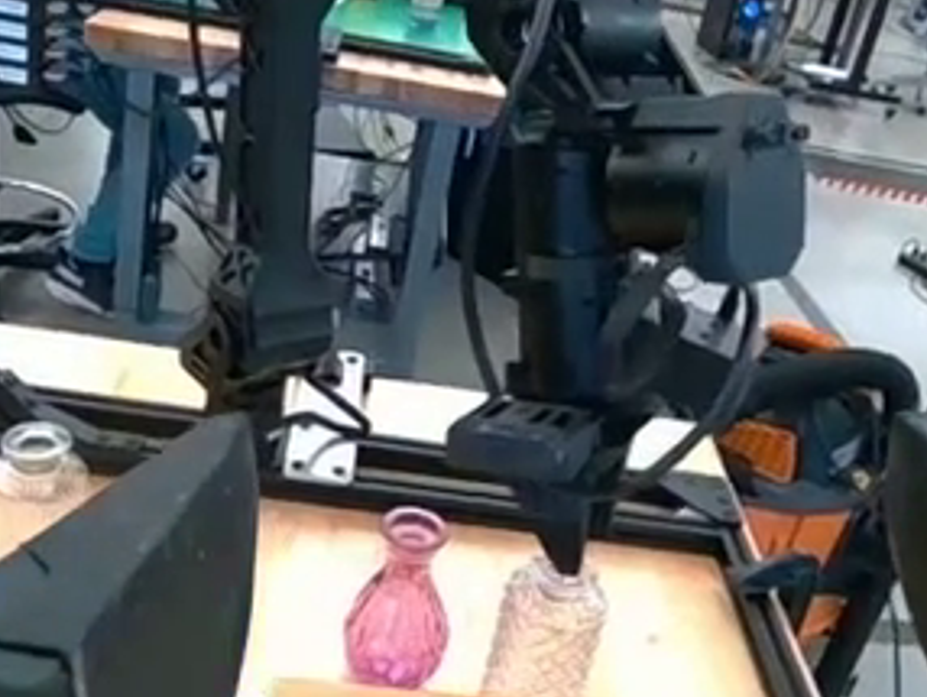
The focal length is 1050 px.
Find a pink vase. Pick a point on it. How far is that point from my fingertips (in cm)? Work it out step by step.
Where the fingertips would meet: pixel (573, 488), depth ≈ 10.9 cm
Pink vase: pixel (397, 633), depth ≈ 59.8 cm
Forward = object depth - fingertip depth = 59.8 - 10.9 = 48.9 cm
Right of the fingertips ≈ -5.3 cm
Down from the fingertips ≈ 16.6 cm
Distance = √(forward² + right² + down²) = √(48.9² + (-5.3)² + 16.6²) = 51.9 cm
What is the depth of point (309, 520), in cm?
74.9
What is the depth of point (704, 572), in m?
0.78
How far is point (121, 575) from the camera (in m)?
0.08
